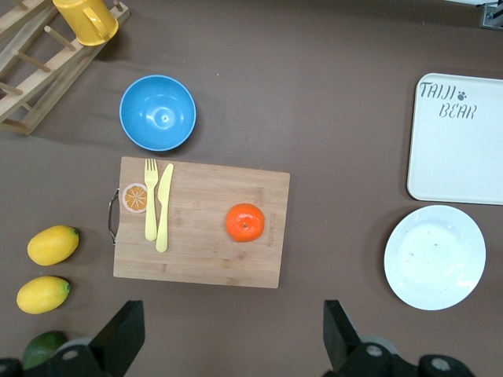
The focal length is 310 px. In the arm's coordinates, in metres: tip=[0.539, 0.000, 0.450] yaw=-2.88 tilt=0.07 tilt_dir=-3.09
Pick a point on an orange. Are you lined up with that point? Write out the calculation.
Orange: at (245, 223)
Going straight down, the gripper lands at: (234, 201)
Gap right in the picture ≈ 0.020 m
Gap up in the picture ≈ -0.033 m
Picture right, in the arm's axes = (cos(yaw), sin(yaw)) = (cos(-2.88), sin(-2.88)) = (-0.966, -0.259)
Picture up, in the arm's axes = (-sin(yaw), cos(yaw)) = (0.259, -0.966)
Move = gap right × picture right + gap up × picture up = 0.020 × (-0.966, -0.259) + (-0.033) × (0.259, -0.966) = (-0.028, 0.027) m
Goal = tip + move = (0.539, 0.000) + (-0.028, 0.027) = (0.511, 0.027) m
Distance to move = √((-0.028)² + 0.027²) = 0.039 m
Lined up (within 0.02 m)? 0.039 ≥ 0.02, so no
